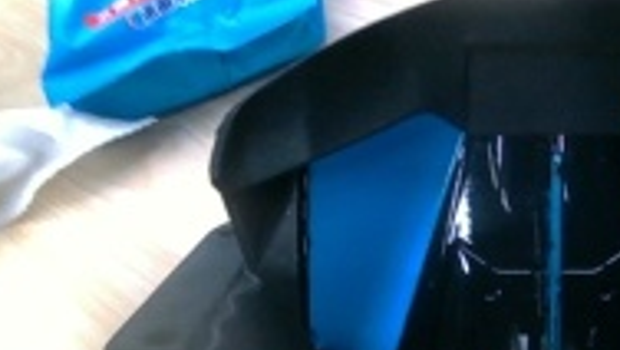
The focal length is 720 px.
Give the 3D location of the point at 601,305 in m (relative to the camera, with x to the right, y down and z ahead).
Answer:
(0.030, 0.013, 0.069)

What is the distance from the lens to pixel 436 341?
0.074m

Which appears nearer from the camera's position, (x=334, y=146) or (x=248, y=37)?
(x=334, y=146)

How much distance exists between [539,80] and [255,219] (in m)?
0.031

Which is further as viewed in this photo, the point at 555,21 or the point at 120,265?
the point at 120,265

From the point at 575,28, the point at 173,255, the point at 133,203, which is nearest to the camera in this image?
the point at 575,28

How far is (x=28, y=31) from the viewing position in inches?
17.57

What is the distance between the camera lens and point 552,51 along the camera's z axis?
0.201ft

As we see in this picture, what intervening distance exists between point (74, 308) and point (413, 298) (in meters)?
0.221

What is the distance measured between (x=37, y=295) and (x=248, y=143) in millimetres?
236

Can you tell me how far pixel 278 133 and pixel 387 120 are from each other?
0.034ft

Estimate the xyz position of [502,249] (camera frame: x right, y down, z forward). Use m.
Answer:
(0.020, 0.008, 0.071)

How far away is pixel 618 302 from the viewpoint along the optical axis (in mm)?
69

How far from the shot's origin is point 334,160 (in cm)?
7.1

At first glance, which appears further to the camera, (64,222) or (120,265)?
(64,222)

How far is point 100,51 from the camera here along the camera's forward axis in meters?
0.303

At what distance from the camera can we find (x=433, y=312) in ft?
0.241

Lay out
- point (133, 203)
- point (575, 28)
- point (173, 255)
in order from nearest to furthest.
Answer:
point (575, 28), point (173, 255), point (133, 203)

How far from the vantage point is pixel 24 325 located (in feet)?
0.904

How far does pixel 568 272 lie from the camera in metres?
0.069

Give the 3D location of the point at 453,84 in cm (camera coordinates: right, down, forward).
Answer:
(1.3, -0.8, 6.4)

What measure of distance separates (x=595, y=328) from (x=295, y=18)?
0.246m
